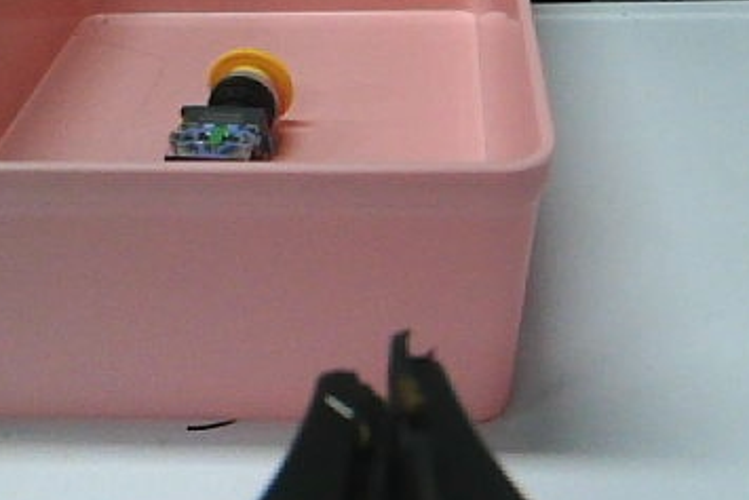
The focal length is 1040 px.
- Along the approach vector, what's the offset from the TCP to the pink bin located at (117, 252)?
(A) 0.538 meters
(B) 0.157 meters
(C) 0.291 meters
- (B)
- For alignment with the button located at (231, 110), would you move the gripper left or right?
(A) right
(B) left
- (B)
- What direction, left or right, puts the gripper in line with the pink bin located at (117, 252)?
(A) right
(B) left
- (B)
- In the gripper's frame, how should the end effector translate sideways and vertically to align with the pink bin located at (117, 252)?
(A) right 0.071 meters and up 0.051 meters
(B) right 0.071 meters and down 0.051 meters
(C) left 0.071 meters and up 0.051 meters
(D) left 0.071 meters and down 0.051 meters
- (D)
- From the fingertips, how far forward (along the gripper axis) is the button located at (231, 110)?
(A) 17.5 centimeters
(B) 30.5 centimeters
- (B)
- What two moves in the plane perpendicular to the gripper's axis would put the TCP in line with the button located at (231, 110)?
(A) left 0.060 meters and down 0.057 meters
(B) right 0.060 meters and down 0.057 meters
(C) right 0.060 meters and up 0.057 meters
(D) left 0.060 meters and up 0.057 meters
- (A)
